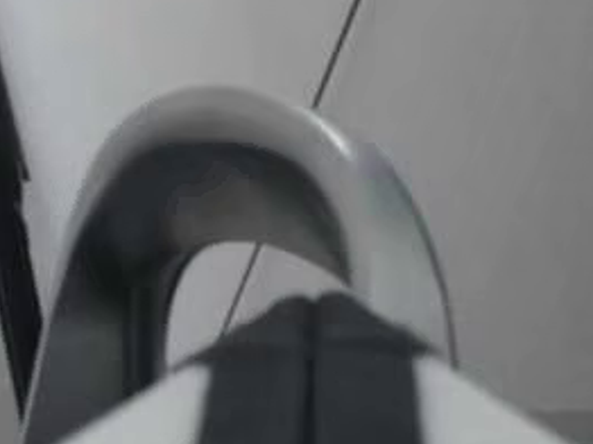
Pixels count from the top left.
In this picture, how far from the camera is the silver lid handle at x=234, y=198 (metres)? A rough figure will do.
0.21 m
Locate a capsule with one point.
I can't spot any capsule.
